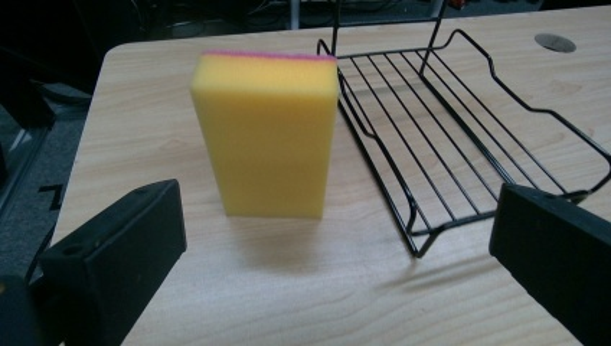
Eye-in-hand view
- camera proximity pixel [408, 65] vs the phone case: phone case not found
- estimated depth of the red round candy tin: red round candy tin not found
- less depth (pixel [316, 114] vs pixel [343, 218]): pixel [316, 114]
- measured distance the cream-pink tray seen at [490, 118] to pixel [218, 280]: not found
- sponge (x, y): [267, 133]
